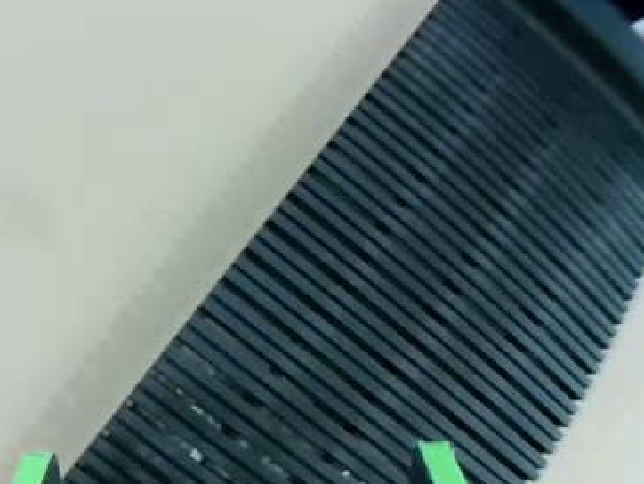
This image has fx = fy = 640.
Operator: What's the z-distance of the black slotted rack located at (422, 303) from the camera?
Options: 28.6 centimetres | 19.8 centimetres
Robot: 28.6 centimetres
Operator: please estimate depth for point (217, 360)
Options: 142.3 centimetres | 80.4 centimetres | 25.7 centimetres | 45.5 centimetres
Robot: 25.7 centimetres
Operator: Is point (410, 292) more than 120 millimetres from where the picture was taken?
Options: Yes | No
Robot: Yes
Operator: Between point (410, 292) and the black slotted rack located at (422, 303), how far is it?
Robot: 0.8 centimetres
